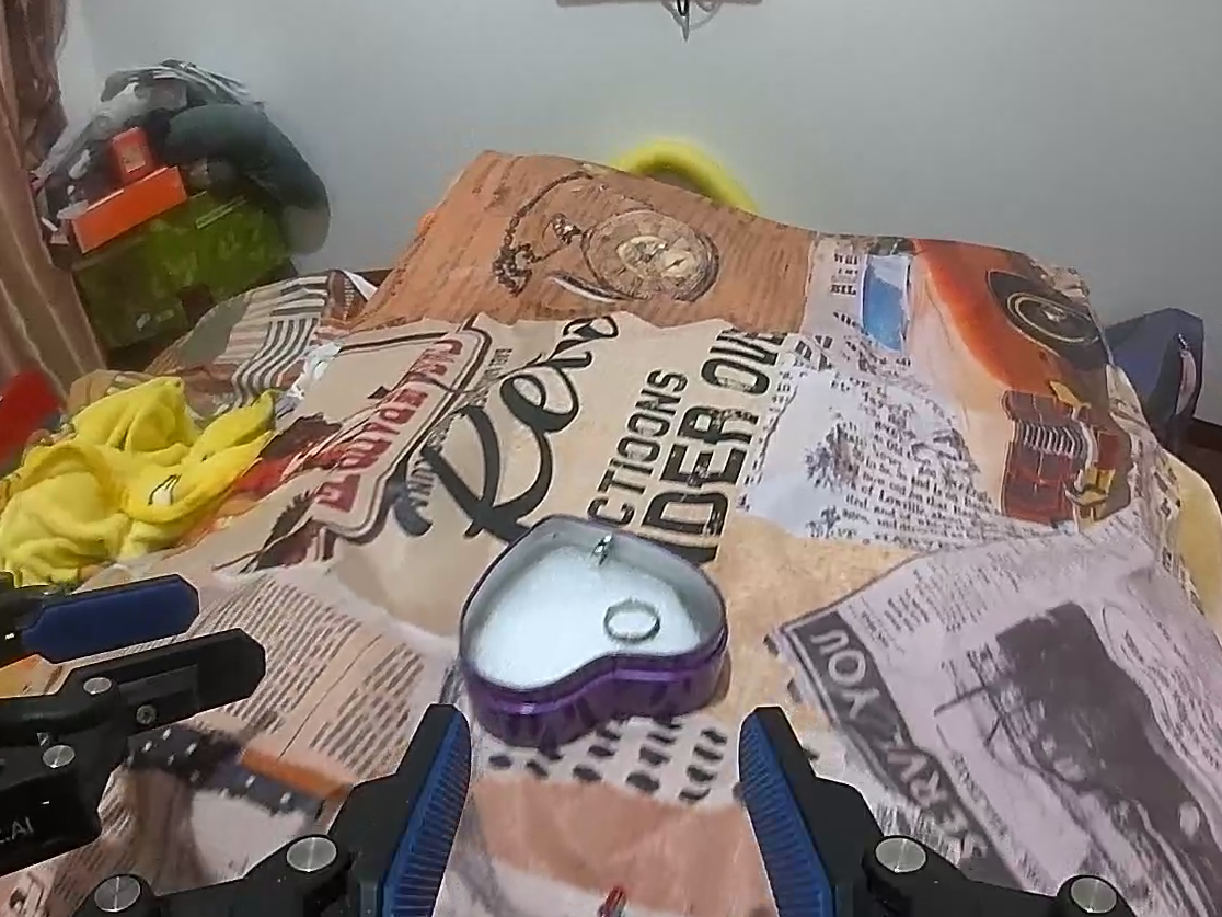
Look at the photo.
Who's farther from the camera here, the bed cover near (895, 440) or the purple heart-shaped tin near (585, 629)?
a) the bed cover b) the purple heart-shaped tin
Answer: a
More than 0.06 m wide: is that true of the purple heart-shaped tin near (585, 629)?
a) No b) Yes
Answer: b
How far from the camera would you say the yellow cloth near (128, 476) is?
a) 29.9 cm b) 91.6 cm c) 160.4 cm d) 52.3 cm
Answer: d
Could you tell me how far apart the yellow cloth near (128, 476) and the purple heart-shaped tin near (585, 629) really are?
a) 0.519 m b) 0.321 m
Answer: a
